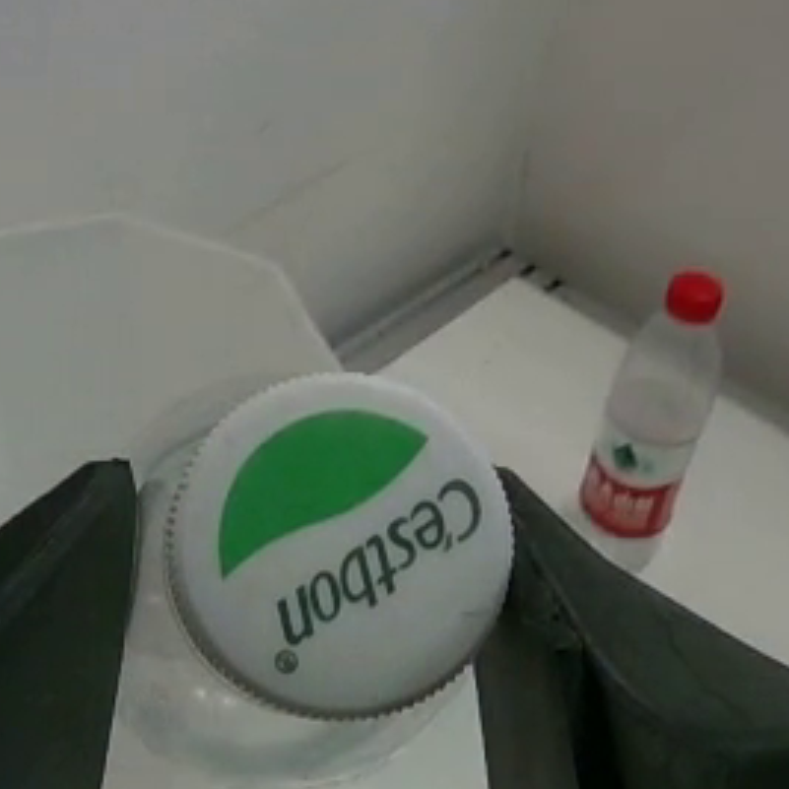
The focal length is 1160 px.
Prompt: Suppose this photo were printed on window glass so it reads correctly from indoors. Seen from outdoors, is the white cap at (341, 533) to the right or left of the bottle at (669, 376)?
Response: right

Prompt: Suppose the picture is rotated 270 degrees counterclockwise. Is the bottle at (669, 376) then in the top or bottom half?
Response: bottom

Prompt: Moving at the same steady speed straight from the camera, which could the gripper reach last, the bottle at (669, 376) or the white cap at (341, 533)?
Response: the bottle

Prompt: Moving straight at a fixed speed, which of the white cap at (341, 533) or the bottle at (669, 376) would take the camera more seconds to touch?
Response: the bottle

